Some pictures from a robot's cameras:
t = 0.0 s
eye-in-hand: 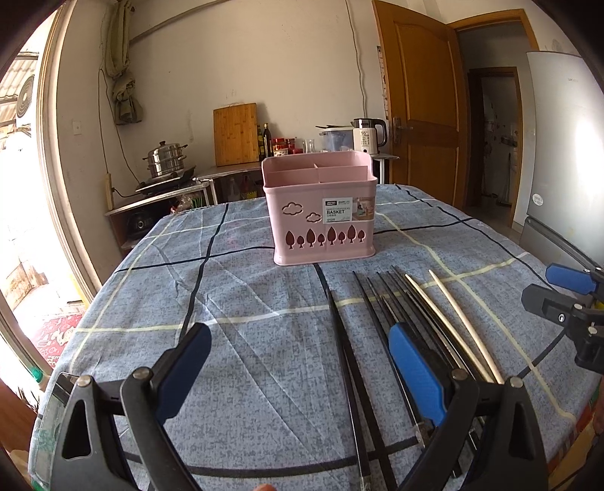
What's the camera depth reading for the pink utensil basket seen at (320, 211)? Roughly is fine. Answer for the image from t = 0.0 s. 0.29 m
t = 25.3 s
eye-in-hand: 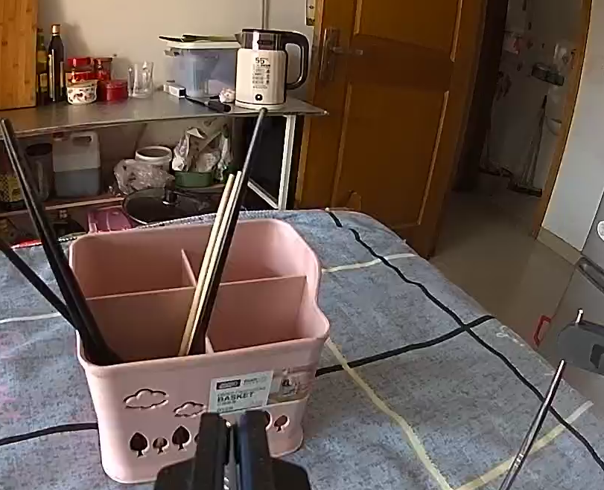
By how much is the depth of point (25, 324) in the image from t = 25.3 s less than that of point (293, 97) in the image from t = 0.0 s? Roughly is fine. 1.00 m
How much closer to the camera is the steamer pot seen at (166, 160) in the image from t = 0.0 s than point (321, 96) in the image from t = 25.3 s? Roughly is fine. 0.33 m
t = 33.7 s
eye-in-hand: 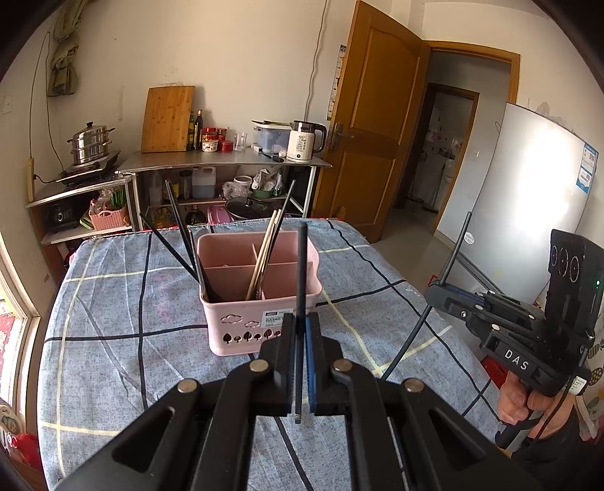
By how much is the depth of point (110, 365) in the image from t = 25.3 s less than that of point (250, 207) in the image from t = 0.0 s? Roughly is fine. 0.35 m
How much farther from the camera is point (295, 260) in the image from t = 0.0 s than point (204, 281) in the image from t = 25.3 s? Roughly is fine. 0.06 m
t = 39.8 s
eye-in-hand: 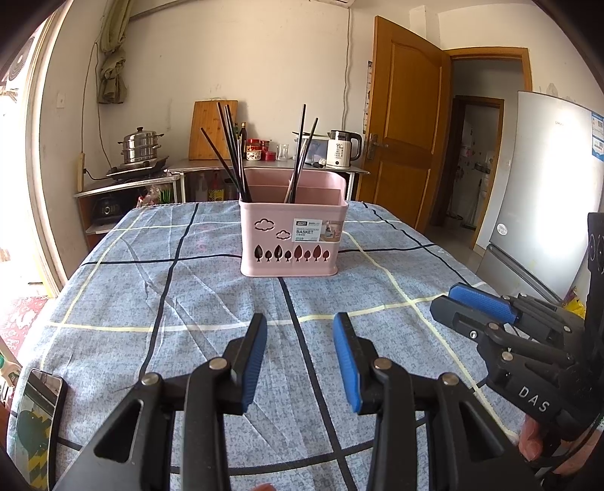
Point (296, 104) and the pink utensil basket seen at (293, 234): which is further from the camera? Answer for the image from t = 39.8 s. point (296, 104)
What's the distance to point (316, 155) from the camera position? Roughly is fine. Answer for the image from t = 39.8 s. 1.46 m
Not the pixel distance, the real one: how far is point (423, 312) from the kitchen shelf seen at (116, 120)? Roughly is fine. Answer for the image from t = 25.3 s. 0.93 m
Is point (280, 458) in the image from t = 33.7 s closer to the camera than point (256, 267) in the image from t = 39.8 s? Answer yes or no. yes
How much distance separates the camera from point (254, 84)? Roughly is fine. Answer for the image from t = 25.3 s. 1.26 m
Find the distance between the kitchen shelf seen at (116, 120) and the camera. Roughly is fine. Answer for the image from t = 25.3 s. 1.08 m
